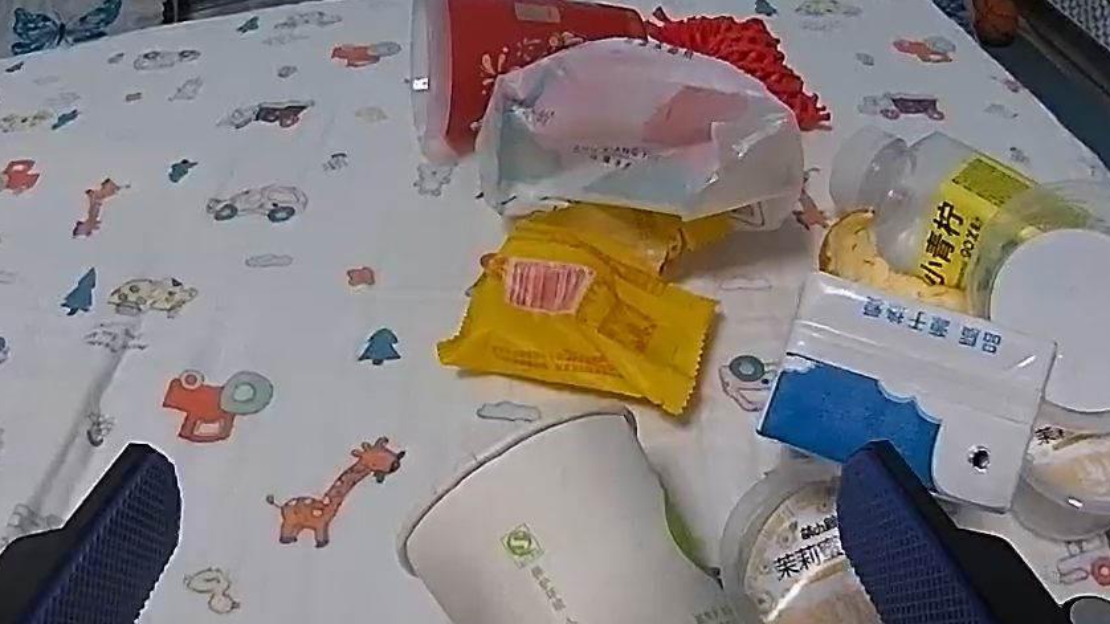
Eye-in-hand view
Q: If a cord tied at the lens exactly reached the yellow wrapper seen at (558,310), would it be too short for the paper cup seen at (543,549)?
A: no
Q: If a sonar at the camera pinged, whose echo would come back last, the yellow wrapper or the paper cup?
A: the yellow wrapper
